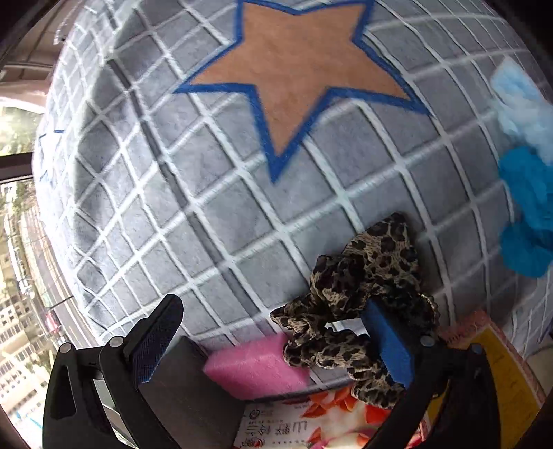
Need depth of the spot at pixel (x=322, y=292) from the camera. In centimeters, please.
10.1 centimeters
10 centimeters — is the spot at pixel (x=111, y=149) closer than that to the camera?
no
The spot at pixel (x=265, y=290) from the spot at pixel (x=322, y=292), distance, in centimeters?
4.3 centimeters
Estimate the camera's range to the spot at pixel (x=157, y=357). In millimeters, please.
74 millimeters
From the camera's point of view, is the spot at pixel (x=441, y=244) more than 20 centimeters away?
no
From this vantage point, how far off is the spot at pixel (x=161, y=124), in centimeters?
12.6 centimeters
